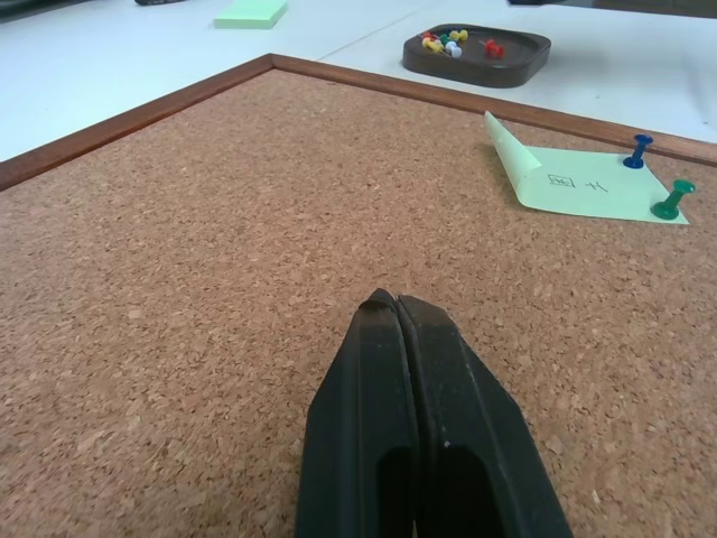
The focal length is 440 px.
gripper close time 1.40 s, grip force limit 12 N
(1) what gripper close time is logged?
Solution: 1.40 s
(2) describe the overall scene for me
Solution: A wood-framed cork board lies on a white surface, with a pale green note pinned near its right side. A dark tray of colorful pushpins and another pale green piece of paper or pad sit beyond the board. The dark gripper points in from the bottom of the view.
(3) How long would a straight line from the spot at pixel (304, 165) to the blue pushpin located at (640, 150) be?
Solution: 13.6 cm
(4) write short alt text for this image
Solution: A dark gripper over a cork board with a pale green note pinned to it.
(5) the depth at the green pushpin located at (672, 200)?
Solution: 15.0 cm
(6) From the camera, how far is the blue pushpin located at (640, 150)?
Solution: 17.6 cm
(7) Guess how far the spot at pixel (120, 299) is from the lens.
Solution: 12.5 cm
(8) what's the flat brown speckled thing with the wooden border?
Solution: It's a framed cork board.
